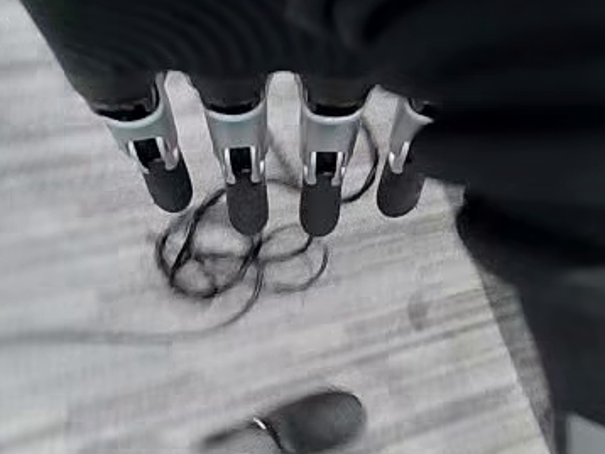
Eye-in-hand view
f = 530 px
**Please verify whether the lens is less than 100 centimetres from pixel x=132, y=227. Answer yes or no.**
Yes

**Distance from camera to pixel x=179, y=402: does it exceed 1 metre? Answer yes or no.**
No

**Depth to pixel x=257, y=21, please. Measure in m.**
0.079 metres

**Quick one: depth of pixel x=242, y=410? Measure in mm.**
572 millimetres

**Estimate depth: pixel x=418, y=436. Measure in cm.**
61.7 centimetres

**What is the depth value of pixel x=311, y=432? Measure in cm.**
55.9 centimetres

